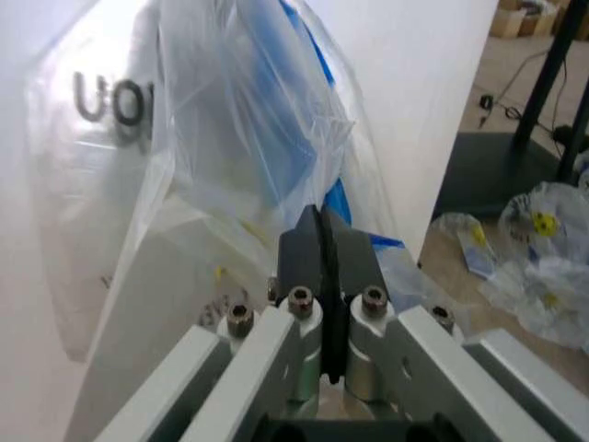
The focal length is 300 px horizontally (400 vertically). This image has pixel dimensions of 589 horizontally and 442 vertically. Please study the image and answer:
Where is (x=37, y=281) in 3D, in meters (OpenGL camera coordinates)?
(-0.280, -0.048, -0.322)

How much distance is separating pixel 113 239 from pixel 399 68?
17.03 inches

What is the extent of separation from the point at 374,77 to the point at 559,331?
0.70 meters

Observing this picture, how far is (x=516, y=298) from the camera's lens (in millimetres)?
802

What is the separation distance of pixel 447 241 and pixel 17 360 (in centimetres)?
101.6

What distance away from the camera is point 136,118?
0.27 meters

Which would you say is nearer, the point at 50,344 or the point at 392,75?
the point at 50,344

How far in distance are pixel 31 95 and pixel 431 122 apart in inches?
22.94

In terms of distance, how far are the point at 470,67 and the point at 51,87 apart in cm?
63.8

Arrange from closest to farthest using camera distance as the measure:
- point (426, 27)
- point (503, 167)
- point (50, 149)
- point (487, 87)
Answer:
point (50, 149) → point (426, 27) → point (503, 167) → point (487, 87)

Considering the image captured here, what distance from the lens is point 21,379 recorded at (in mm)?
359

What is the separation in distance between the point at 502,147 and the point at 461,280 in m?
0.71

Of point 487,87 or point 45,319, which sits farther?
point 487,87

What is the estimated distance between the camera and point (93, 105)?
0.26 meters

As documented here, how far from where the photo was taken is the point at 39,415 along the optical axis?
391 millimetres

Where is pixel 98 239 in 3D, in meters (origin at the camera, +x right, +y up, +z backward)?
(-0.191, -0.013, -0.289)

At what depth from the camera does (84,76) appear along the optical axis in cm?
24.8

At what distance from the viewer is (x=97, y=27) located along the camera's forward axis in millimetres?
245

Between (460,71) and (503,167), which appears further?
(503,167)

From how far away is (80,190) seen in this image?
0.27 metres

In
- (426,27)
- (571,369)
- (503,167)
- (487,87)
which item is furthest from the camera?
(487,87)

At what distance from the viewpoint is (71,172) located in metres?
0.26

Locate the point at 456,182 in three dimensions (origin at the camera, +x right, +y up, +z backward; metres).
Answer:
(0.591, 0.108, -1.099)
